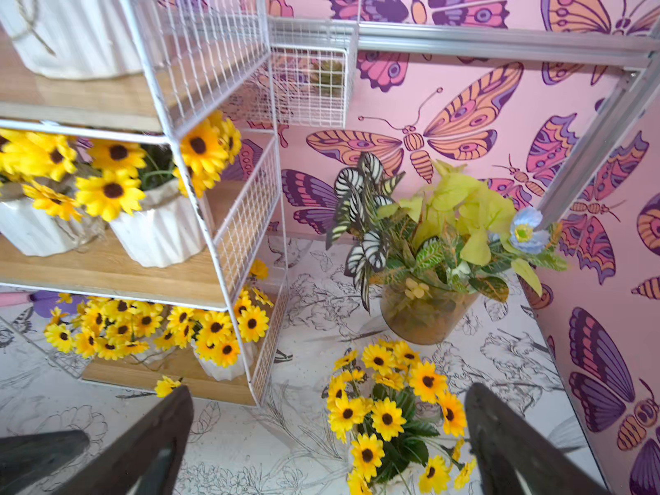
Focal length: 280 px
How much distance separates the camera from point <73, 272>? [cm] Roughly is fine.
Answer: Depth: 28 cm.
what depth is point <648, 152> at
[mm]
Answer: 407 mm from the camera.
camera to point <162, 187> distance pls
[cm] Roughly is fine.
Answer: Maybe 24 cm.
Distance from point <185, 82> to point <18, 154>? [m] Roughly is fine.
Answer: About 0.11 m.
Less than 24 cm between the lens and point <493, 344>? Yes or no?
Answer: No.
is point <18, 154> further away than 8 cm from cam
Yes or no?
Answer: Yes.
